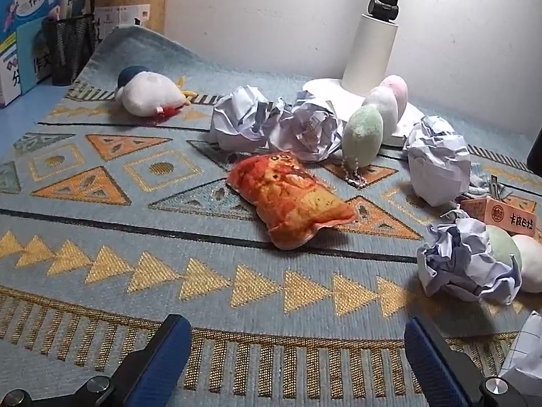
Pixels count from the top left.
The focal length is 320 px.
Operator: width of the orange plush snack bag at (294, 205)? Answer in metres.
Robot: 0.04m
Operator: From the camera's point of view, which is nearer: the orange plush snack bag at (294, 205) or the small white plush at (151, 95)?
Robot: the orange plush snack bag
